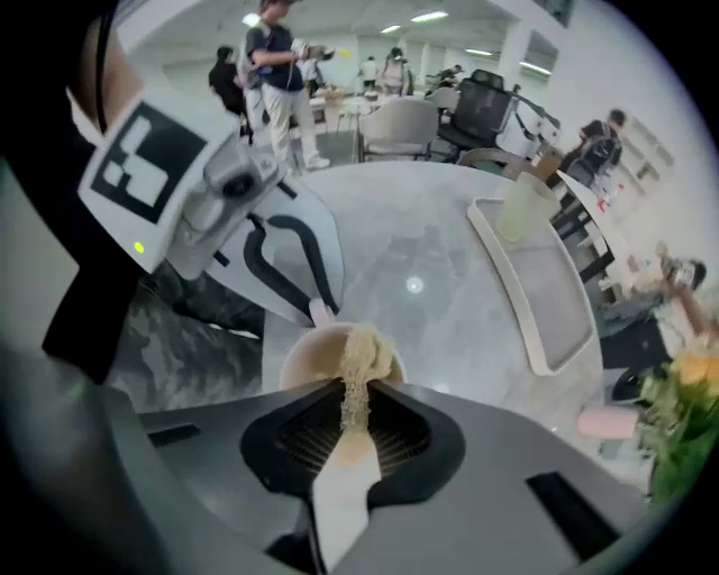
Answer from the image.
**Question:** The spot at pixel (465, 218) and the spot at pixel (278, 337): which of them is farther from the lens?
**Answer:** the spot at pixel (465, 218)

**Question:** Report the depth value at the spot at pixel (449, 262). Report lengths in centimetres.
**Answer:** 23.3 centimetres

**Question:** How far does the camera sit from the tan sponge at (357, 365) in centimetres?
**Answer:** 10.7 centimetres

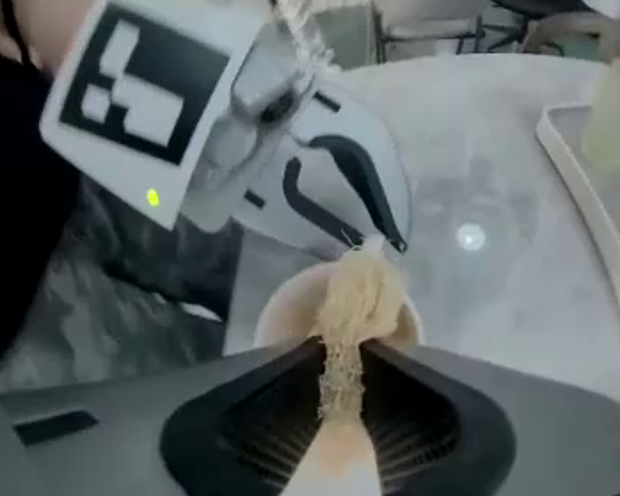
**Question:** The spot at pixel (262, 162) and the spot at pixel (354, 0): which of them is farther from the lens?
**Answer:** the spot at pixel (354, 0)

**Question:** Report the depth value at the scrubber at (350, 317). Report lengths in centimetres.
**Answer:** 11.2 centimetres

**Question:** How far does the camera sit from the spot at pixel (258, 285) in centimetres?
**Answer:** 25.3 centimetres

